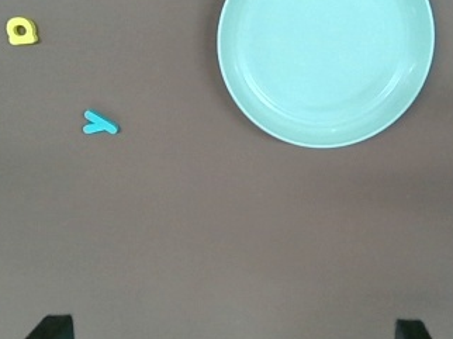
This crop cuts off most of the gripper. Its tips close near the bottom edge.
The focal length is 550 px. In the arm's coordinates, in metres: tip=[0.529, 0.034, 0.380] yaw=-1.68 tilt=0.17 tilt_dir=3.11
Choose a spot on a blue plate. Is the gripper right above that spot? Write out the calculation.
Blue plate: pixel (325, 26)
Spot straight below the gripper: (253, 84)
Error right in the image ≈ 0.068 m
Error up in the image ≈ 0.055 m
Image right, in the arm's axes = (cos(yaw), sin(yaw)) = (cos(-1.68), sin(-1.68)) = (-0.109, -0.994)
Image up, in the arm's axes = (-sin(yaw), cos(yaw)) = (0.994, -0.109)
Move = error right * image right + error up * image up = 0.068 * (-0.109, -0.994) + 0.055 * (0.994, -0.109) = (0.047, -0.074) m
Goal = tip + move = (0.529, 0.034) + (0.047, -0.074) = (0.576, -0.040) m
Length of the move = sqrt(0.047^2 + (-0.074)^2) = 0.088 m
Lined up (within 0.02 m)? 0.088 >= 0.02, so no
